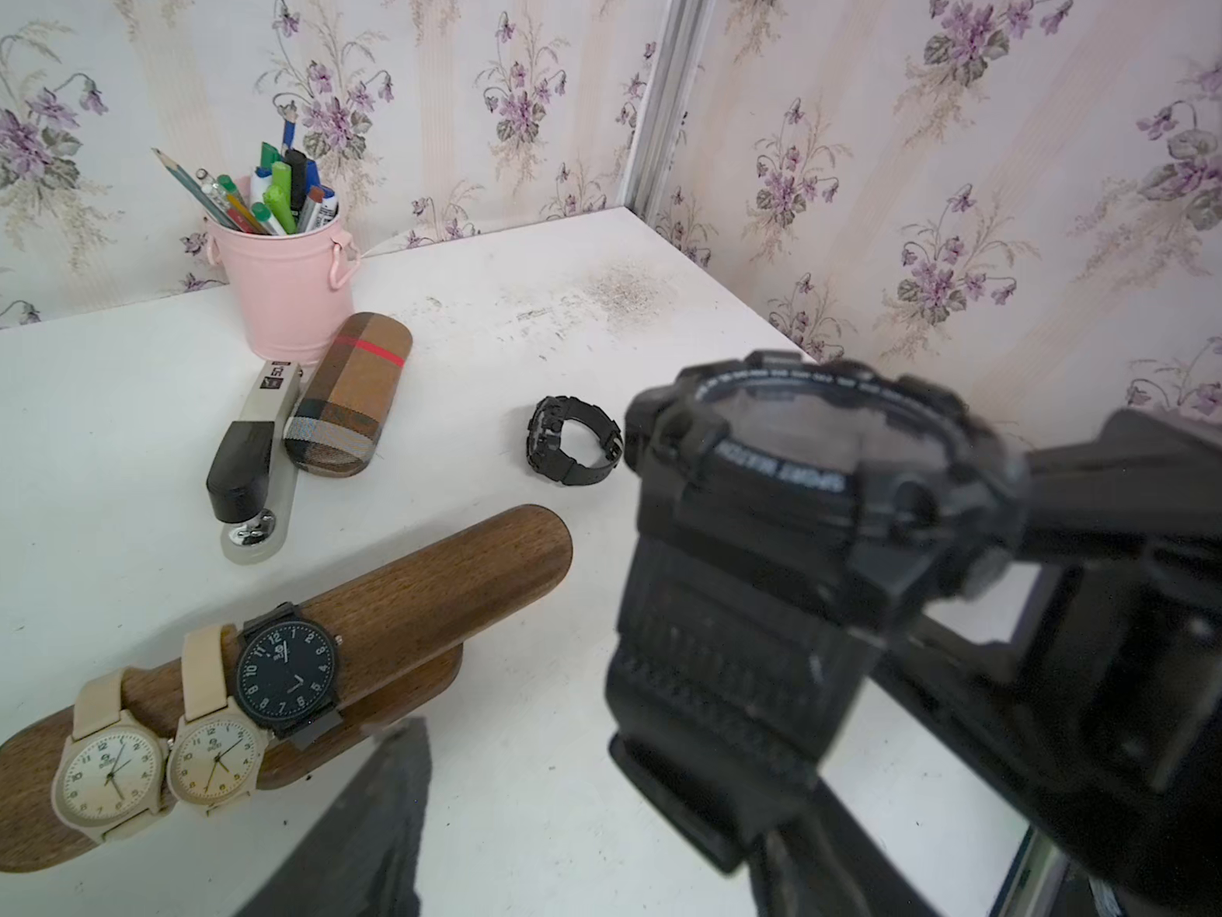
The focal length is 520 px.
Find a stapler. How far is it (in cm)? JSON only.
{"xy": [254, 475], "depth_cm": 31.6}
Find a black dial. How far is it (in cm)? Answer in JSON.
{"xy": [285, 669], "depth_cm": 22.5}
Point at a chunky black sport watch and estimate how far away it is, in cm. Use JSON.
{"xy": [549, 458], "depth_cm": 40.7}
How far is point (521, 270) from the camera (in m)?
0.615
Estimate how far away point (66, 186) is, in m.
0.420
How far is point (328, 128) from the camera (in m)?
0.515
